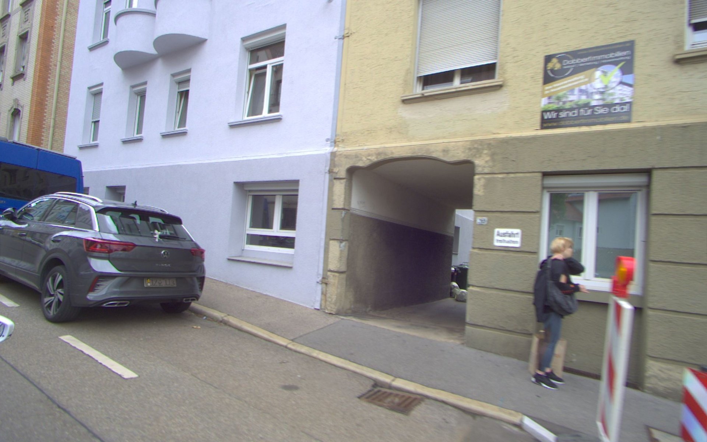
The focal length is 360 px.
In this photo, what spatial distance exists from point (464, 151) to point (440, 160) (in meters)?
0.40

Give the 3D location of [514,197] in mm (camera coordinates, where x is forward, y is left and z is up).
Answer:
(5003, -2191, 440)

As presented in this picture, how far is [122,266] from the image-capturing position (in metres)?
4.39

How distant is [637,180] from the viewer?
451 centimetres

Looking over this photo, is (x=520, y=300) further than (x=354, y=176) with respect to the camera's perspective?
No

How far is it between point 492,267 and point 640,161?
2.09 metres

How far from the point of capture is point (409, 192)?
29.4 feet

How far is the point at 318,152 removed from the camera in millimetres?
6848

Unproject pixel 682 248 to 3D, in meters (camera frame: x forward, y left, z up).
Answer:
(4.07, -3.67, -0.19)

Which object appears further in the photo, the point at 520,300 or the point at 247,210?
the point at 247,210

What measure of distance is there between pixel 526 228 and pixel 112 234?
5275 mm

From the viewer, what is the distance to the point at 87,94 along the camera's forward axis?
39.8ft

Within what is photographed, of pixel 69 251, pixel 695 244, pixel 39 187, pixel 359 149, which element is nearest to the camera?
pixel 695 244

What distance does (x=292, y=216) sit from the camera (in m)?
12.4

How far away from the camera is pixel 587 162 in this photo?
15.0ft

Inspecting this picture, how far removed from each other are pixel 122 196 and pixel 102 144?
5.64ft

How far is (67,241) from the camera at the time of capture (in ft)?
14.6

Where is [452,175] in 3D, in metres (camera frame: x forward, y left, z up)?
(7.06, -1.90, 1.04)

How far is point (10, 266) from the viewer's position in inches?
198

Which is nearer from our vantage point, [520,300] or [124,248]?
[124,248]

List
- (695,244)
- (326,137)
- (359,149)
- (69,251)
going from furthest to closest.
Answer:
(326,137)
(359,149)
(69,251)
(695,244)

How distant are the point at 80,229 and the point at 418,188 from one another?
262 inches

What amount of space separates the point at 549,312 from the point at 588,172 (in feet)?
6.26
